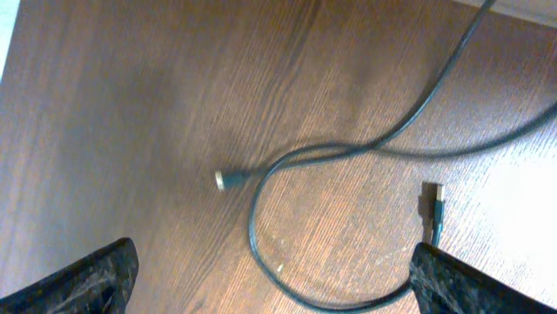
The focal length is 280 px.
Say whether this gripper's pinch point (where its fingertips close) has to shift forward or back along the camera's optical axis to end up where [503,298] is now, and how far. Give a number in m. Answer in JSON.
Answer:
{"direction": "back", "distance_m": 0.036}

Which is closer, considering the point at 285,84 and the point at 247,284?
the point at 285,84

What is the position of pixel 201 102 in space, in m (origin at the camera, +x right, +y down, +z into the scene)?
(-0.083, -0.059, 0.312)

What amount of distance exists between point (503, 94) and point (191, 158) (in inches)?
11.80

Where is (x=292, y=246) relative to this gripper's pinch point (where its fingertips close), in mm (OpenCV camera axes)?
(17, 57, 191)

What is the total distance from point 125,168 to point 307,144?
0.230m

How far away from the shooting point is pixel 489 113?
23.0 centimetres

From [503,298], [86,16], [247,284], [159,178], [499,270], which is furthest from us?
[86,16]

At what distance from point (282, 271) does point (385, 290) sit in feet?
0.328

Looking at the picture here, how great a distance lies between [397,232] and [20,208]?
512mm

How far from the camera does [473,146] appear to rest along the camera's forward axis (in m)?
0.234

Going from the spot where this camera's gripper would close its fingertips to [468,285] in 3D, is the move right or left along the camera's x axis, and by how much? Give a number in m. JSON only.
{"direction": "right", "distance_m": 0.047}

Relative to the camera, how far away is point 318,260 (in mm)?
278

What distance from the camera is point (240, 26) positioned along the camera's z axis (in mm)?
294

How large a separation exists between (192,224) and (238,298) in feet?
0.314

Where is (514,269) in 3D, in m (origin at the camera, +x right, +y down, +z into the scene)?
(0.194, 0.093, 0.228)

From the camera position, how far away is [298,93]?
0.913ft

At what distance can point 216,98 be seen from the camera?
30.6 cm

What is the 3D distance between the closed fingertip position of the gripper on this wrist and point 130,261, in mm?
47

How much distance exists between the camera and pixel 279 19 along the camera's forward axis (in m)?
0.281

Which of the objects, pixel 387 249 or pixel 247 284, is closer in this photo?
pixel 387 249

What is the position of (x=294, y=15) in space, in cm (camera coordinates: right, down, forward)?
(1.8, -13.7, 27.6)

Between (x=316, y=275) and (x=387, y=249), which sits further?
(x=316, y=275)

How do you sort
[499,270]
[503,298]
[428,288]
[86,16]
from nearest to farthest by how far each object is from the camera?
[503,298] < [428,288] < [499,270] < [86,16]

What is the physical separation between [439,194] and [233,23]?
26.0 centimetres

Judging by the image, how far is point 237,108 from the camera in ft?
0.981

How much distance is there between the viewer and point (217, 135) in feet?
1.009
